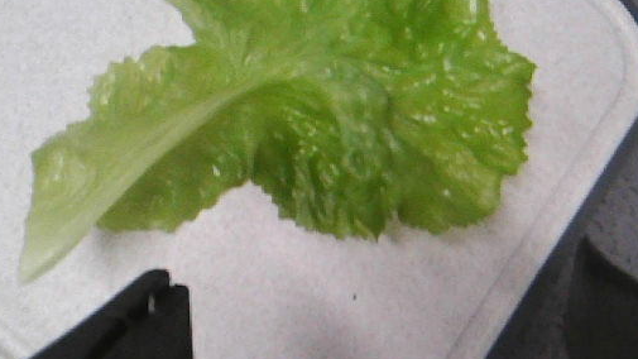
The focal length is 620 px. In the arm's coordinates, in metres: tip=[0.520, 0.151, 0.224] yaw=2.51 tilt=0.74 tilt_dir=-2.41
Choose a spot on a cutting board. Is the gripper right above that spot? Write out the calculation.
Cutting board: pixel (340, 349)
Where the gripper would land: (327, 339)
Offset right in the picture ≈ 0.005 m
Offset up in the picture ≈ -0.003 m
Picture right, in the arm's axes = (cos(yaw), sin(yaw)) = (cos(2.51), sin(2.51)) = (-0.807, 0.590)
Picture up, in the arm's axes = (-sin(yaw), cos(yaw)) = (-0.590, -0.807)
Move = offset right · picture right + offset up · picture up = 0.005 · (-0.807, 0.590) + (-0.003) · (-0.590, -0.807) = (-0.002, 0.005) m
Goal = tip + move = (0.520, 0.151) + (-0.002, 0.005) = (0.518, 0.156) m
Distance to move = √((-0.002)² + 0.005²) = 0.005 m
Lined up (within 0.02 m)? 0.005 < 0.02, so yes
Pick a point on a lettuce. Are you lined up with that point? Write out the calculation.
Lettuce: pixel (349, 81)
Where the gripper would land: (327, 339)
Offset right in the picture ≈ 0.004 m
Offset up in the picture ≈ 0.076 m
Picture right, in the arm's axes = (cos(yaw), sin(yaw)) = (cos(2.51), sin(2.51)) = (-0.807, 0.590)
Picture up, in the arm's axes = (-sin(yaw), cos(yaw)) = (-0.590, -0.807)
Move = offset right · picture right + offset up · picture up = 0.004 · (-0.807, 0.590) + 0.076 · (-0.590, -0.807) = (-0.048, -0.059) m
Goal = tip + move = (0.520, 0.151) + (-0.048, -0.059) = (0.472, 0.092) m
Distance to move = √((-0.048)² + (-0.059)²) = 0.076 m
Lined up (within 0.02 m)? 0.076 ≥ 0.02, so no
